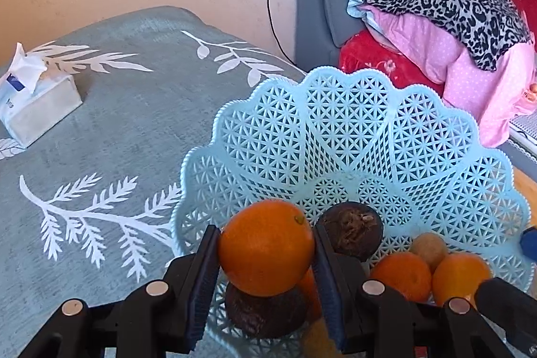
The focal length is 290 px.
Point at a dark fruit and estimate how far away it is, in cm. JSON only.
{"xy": [280, 314], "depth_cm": 11.3}
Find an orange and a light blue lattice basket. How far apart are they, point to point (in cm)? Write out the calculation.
Orange: pixel (266, 246), depth ≈ 9.8 cm
Light blue lattice basket: pixel (330, 139), depth ≈ 22.1 cm
Offset across the image ≈ 6.7 cm
Depth offset = 22.1 - 9.8 = 12.3 cm
Total distance = √(offset across the image² + depth offset²) = √(6.7² + 12.3²) = 14.0 cm
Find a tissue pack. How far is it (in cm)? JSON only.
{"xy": [34, 96], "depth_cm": 22.7}
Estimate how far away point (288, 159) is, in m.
0.212
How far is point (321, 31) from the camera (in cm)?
137.8
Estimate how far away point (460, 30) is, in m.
0.830
